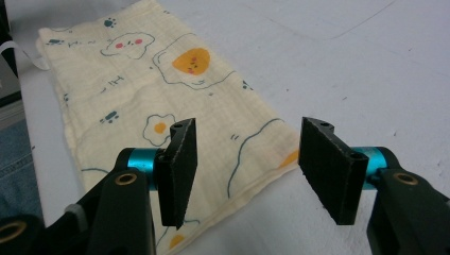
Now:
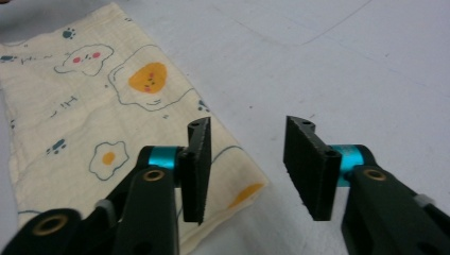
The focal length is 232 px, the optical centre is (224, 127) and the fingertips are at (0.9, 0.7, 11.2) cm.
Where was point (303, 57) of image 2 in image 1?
[332, 50]
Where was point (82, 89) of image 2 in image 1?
[128, 70]
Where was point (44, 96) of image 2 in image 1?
[91, 75]
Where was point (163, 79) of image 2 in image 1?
[207, 62]
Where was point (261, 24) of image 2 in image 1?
[291, 21]
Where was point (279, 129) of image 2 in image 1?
[316, 108]
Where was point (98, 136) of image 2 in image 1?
[148, 109]
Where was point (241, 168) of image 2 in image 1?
[288, 136]
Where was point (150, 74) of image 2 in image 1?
[192, 59]
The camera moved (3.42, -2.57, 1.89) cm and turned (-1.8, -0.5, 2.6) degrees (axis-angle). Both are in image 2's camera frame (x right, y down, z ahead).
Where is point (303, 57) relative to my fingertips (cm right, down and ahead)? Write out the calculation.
Match in image 1: (332, 50)
Lens distortion: small
With the camera's turn undone = (332, 50) rotated by (1.8, 0.5, -2.6) degrees = (332, 37)
Disparity in x = 332 - 303 = 29 px
Pixels from centre = 332 - 224 = 108 px
Depth = (focal length * move right - pixels from centre * move ahead) / disparity = (232 * 3.42 - 108 * 1.89) / 29 = (793.44 - 204.12) / 29 = 589.32 / 29 = 20.3 cm
Right of the camera = (x - centre x) * depth / focal length = (303 - 224) * 20.3 / 232 = 6.9 cm
Down from the camera = (y - centre y) * depth / focal length = (57 - 127) * 20.3 / 232 = -6.1 cm
Offset = (right, down, depth) - fingertips = (6.9, -6.1, 20.3) - (0.9, 0.7, 11.2) = (6.0, -6.8, 9.1) cm
Would closing now pinch that exact spot? no
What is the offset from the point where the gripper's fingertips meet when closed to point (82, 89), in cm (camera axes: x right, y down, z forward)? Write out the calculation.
Match in image 1: (128, 70)
Lens distortion: small
With the camera's turn undone = (128, 70) rotated by (1.8, 0.5, -2.6) degrees = (127, 67)
Disparity in x = 127 - 82 = 45 px
Pixels from centre = 127 - 224 = -97 px
Depth = (focal length * move right - pixels from centre * move ahead) / disparity = (232 * 3.42 - (-97) * 1.89) / 45 = (793.44 - (-183.33)) / 45 = 976.77 / 45 = 21.7 cm
Right of the camera ≈ -13.5 cm
Down from the camera ≈ -3.5 cm
Offset = (right, down, depth) - fingertips = (-13.5, -3.5, 21.7) - (0.9, 0.7, 11.2) = (-14.4, -4.2, 10.5) cm
Would closing now pinch that exact spot? no
